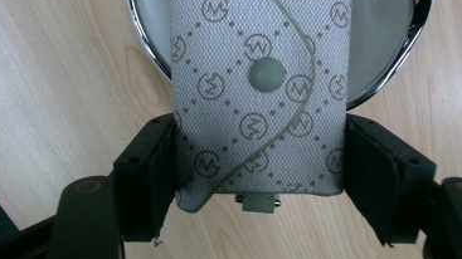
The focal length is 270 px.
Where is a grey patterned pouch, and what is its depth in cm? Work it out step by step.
Location: (261, 77)
Edges: (175, 87), (345, 87)
Size in pixels = 345 - 175 = 170 px
Physical size ≈ 5.3 cm
Depth = focal length · physical size / size in pixels = 270 · 5.3 / 170 = 8.4 cm
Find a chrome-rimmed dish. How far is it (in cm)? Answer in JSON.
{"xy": [411, 33], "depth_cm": 10.6}
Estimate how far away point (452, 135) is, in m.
0.260
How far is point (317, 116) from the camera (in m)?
0.085
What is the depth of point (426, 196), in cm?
6.6
